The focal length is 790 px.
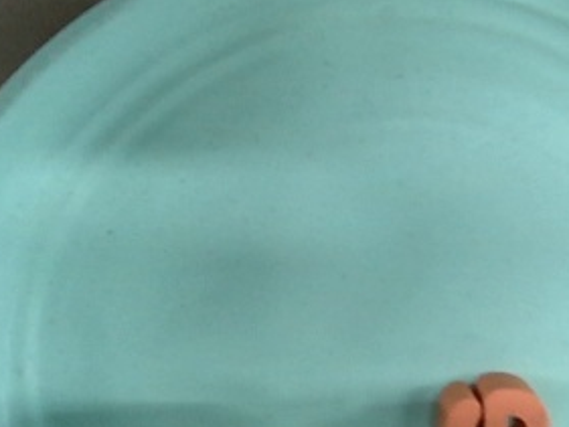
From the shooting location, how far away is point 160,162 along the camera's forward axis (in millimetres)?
157

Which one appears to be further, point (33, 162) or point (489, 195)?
point (489, 195)

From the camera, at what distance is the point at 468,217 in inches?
6.50

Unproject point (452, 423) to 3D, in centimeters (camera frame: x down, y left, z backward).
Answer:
(4.8, -3.8, -17.4)

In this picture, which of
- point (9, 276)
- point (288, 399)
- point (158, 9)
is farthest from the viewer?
point (288, 399)

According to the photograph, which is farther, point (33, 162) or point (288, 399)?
point (288, 399)

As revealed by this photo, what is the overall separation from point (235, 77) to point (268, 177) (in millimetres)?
21

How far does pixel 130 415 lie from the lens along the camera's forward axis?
17.5 centimetres

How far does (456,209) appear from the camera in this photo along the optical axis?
0.17 meters

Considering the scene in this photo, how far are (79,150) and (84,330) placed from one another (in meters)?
0.04

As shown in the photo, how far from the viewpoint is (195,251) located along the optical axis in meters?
0.16

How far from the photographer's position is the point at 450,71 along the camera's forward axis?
0.15 metres

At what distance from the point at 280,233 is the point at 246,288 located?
0.56 inches

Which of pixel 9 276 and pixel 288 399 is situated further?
pixel 288 399

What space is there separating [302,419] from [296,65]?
8.0 centimetres

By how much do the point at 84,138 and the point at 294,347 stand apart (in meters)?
0.06

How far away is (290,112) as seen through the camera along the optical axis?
0.512 feet

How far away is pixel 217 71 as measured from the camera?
0.489 ft

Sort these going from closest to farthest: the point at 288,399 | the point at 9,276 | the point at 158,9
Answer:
1. the point at 158,9
2. the point at 9,276
3. the point at 288,399

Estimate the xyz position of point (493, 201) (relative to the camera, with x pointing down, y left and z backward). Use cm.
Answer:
(-0.3, -4.5, -16.4)

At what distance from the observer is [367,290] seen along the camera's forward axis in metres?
0.17

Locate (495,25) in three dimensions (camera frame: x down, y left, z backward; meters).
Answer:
(-0.037, -0.041, -0.151)

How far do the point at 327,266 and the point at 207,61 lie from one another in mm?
50
